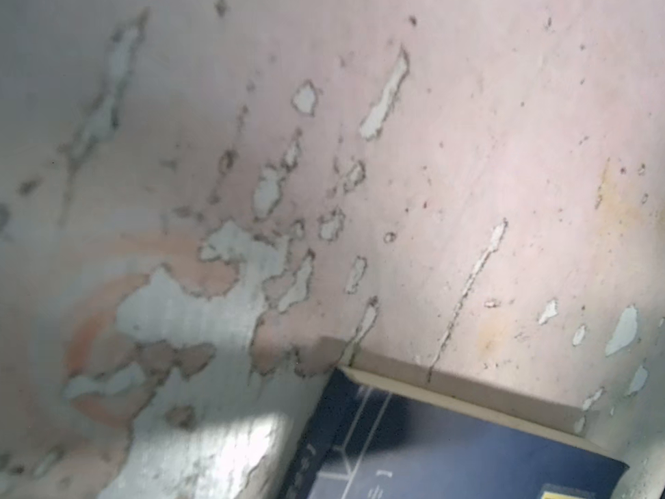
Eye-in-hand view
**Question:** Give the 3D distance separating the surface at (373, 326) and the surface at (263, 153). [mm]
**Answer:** 41 millimetres

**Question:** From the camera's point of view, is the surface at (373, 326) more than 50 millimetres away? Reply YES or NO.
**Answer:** YES

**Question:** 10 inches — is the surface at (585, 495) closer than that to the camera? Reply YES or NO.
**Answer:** YES

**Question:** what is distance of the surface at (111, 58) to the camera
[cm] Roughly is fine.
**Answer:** 7 centimetres

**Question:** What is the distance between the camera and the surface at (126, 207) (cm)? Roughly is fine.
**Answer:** 7 centimetres

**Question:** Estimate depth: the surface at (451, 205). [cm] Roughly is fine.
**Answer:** 10 centimetres

